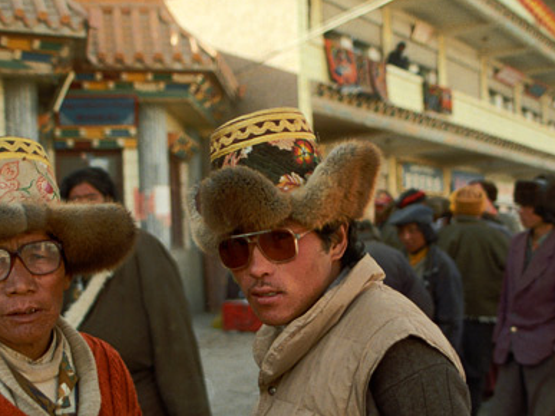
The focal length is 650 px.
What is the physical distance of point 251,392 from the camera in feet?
21.3

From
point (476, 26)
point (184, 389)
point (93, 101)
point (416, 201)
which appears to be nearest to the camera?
point (184, 389)

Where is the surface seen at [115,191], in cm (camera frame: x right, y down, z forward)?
(-79, -7, 316)

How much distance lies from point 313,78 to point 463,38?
8.59 m

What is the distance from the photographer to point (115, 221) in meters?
1.73

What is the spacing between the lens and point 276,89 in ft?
40.4

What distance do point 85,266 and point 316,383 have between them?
2.46 feet

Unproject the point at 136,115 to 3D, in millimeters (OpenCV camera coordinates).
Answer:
(-2219, -1432, 10398)

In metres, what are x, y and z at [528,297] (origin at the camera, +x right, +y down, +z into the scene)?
(1.54, 0.56, 3.94)

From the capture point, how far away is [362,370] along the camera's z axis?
124cm

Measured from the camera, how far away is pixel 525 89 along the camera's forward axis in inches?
931

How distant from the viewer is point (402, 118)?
14487 millimetres

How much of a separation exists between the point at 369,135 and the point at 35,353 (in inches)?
561

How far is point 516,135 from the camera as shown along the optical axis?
20524mm

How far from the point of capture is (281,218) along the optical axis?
140 cm

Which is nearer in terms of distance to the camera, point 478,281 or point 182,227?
point 478,281

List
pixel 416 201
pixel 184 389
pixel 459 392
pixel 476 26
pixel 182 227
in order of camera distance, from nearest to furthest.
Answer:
pixel 459 392
pixel 184 389
pixel 416 201
pixel 182 227
pixel 476 26

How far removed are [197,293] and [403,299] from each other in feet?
35.8

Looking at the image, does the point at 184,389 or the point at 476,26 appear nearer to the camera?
the point at 184,389

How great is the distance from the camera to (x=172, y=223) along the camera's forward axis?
1190 cm

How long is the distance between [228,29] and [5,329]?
1193 cm

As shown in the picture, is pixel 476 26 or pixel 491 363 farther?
pixel 476 26

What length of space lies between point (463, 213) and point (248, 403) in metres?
2.68
